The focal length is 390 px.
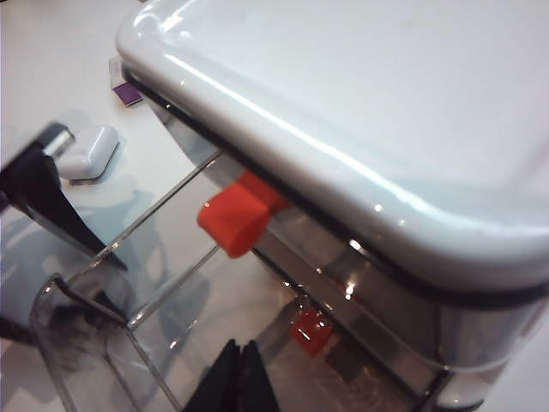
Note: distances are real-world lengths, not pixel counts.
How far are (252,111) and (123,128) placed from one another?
13.01 inches

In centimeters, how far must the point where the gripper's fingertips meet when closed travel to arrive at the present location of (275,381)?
12.0

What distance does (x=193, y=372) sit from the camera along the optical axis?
217 mm

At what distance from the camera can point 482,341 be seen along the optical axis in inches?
2.86

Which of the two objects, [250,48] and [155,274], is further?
[155,274]

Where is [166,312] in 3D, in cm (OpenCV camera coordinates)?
(-7.0, 6.7, 24.4)

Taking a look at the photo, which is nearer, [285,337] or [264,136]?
[264,136]

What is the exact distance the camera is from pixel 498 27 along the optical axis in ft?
0.248

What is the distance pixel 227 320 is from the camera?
0.230 m

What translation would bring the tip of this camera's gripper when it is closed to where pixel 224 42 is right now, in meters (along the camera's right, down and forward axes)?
(-0.005, -0.078, 0.003)

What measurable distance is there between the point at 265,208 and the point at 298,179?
0.102 ft

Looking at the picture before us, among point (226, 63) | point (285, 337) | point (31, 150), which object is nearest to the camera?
point (226, 63)

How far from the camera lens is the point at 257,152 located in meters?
0.079

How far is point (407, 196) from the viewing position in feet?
0.194

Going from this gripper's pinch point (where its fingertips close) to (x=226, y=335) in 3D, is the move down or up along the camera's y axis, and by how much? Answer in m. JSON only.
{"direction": "down", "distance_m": 0.038}

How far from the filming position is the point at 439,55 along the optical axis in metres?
0.076

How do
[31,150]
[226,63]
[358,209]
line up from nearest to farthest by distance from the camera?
[358,209]
[226,63]
[31,150]

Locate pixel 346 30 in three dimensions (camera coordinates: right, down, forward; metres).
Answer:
(0.015, -0.039, 0.088)

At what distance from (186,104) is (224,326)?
164 mm

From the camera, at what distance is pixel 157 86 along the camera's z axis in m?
0.103

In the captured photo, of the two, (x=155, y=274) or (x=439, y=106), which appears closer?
(x=439, y=106)

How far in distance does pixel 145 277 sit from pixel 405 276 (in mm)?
232

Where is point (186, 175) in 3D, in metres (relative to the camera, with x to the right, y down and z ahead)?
(-0.074, -0.023, 0.312)

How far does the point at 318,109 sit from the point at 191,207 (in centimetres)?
22.7

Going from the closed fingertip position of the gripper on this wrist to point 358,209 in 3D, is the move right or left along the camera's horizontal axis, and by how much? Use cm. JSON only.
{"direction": "right", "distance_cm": 2.2}

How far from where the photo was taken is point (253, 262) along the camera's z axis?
24.9 cm
